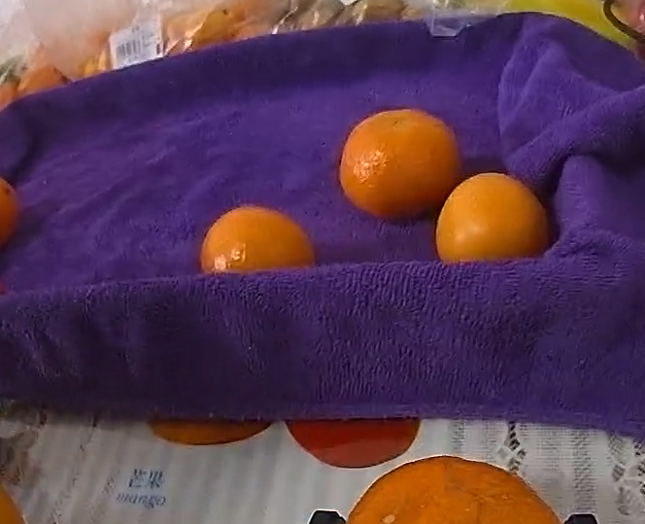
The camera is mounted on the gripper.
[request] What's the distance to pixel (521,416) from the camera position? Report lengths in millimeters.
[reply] 135mm or so.
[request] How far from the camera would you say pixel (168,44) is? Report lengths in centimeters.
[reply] It's about 38.3cm away.
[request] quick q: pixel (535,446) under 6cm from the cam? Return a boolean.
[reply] False
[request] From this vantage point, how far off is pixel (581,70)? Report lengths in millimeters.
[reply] About 220mm from the camera.
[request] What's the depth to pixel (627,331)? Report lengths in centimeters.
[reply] Its depth is about 12.0cm.
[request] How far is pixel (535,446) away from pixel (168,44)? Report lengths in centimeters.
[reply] 35.5cm
